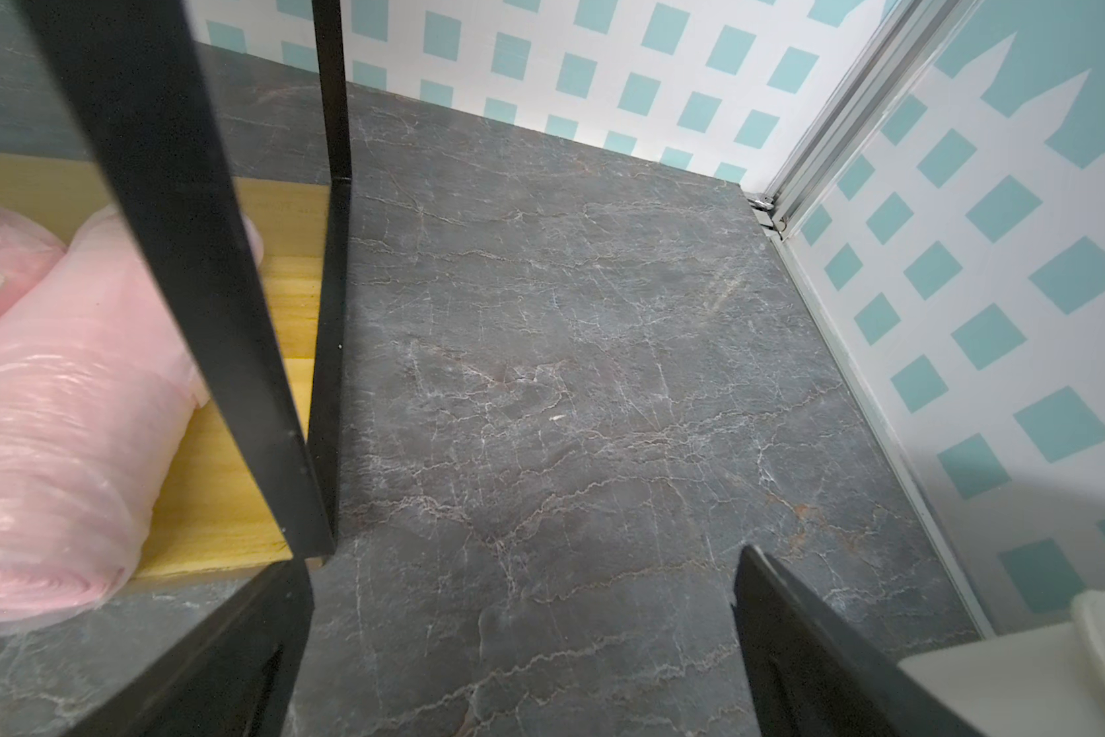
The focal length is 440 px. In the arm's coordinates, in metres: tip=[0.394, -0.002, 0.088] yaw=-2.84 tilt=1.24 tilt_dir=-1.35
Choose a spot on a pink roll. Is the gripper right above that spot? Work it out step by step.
Pink roll: at (30, 466)
Spot straight below the gripper: (465, 669)
Gap right in the image ~ -0.116 m
Gap up in the image ~ 0.024 m
Image right, in the arm's axes = (cos(yaw), sin(yaw)) = (cos(-2.84), sin(-2.84)) = (-0.955, -0.297)
Image up, in the arm's axes = (-sin(yaw), cos(yaw)) = (0.297, -0.955)
Move = gap right * image right + gap up * image up = -0.116 * (-0.955, -0.297) + 0.024 * (0.297, -0.955) = (0.118, 0.012) m
Goal = tip + move = (0.394, -0.002) + (0.118, 0.012) = (0.512, 0.010) m
Distance to move = sqrt(0.118**2 + 0.012**2) = 0.119 m
Lined up (within 0.02 m)? 0.119 >= 0.02, so no
